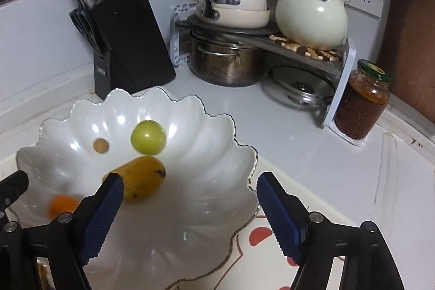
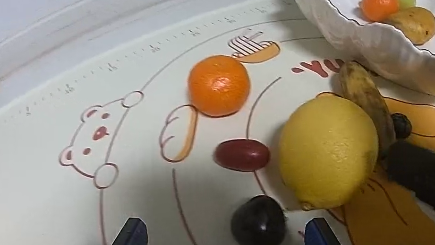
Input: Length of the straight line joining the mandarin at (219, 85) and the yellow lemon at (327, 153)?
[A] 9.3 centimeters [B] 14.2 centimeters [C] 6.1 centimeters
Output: A
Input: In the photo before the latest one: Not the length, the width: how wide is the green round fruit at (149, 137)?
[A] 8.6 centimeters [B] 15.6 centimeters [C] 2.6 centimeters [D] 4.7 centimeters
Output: D
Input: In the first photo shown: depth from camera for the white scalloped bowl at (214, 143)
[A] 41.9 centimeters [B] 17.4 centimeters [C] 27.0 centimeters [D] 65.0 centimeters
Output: C
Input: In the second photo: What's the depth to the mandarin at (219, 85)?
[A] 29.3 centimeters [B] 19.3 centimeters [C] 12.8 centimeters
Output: B
